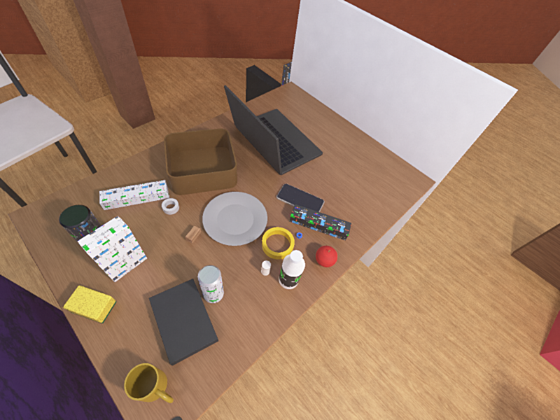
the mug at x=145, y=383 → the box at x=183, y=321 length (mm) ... 148
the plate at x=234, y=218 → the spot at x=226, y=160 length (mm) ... 253
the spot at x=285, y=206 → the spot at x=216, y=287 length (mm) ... 387
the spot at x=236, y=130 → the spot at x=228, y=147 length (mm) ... 119
